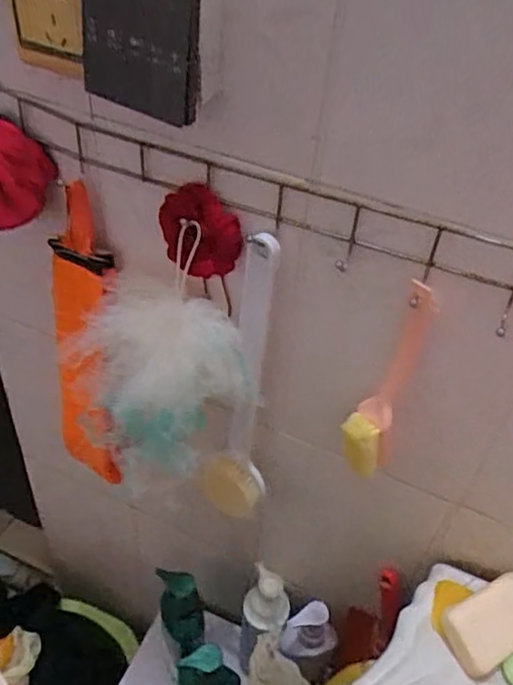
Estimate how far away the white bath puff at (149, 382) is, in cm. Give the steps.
Edge pixels: (134, 276), (135, 490)
Real size ~ 19.6 cm
Size in pixels = sqrt((135 - 134)**2 + (490 - 276)**2) = 214 px
Focal length ~ 630 px
Distance = focal length * real size / size in pixels = 630 * 19.6 / 214 = 57.7 cm
